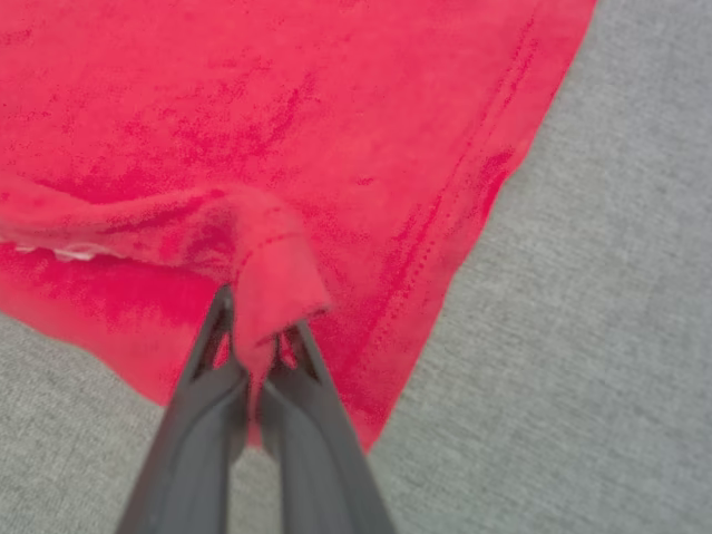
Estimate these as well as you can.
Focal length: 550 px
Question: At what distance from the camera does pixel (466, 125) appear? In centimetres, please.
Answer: 18.8 centimetres

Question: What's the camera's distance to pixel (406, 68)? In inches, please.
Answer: 7.5 inches

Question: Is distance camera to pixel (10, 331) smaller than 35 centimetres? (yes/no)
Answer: yes

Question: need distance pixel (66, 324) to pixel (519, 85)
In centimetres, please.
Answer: 16.6 centimetres

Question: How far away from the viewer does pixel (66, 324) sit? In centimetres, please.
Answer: 15.2 centimetres

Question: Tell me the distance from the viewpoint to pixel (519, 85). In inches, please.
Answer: 7.7 inches

